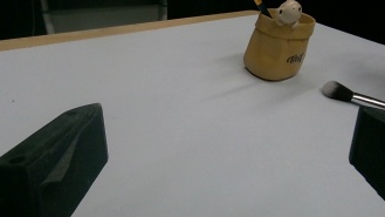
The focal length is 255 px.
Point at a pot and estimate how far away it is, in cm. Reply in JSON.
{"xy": [276, 48], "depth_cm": 31.5}
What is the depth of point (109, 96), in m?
0.28
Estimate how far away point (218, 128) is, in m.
0.25
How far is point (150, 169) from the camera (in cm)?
19.9
